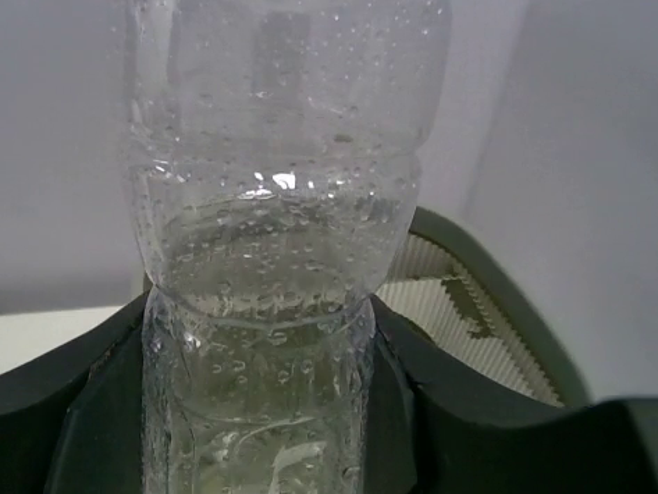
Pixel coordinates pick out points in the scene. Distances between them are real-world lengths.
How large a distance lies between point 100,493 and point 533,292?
63.7 cm

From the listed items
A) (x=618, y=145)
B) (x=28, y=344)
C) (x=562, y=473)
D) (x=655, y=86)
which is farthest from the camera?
(x=28, y=344)

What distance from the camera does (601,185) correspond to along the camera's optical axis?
0.537m

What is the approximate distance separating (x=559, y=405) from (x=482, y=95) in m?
0.464

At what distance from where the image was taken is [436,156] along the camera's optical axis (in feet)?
2.397

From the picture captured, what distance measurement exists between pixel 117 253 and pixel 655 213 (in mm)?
595

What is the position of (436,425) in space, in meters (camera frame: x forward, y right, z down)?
(0.069, 0.013, 0.022)

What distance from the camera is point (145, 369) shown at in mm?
116

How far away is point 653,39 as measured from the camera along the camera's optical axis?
1.525 ft

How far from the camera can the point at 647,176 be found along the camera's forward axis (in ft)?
1.587

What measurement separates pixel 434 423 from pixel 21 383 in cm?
6.0

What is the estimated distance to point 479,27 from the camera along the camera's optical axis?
62.5cm

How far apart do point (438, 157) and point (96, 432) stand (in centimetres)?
68.8

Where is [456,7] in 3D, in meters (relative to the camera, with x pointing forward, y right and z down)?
(0.603, 0.140, -0.263)

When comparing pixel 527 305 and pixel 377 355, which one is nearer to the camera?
pixel 377 355

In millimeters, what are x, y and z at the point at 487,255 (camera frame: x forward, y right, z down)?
(385, 108, 6)

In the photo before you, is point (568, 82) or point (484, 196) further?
point (484, 196)

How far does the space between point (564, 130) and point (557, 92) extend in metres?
0.041

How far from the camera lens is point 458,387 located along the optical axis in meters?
0.083

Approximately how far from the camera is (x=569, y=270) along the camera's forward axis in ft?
1.955

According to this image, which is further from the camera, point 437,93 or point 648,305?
point 437,93

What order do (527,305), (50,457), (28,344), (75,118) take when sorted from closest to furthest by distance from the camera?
(50,457) → (527,305) → (75,118) → (28,344)

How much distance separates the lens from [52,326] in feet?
2.201
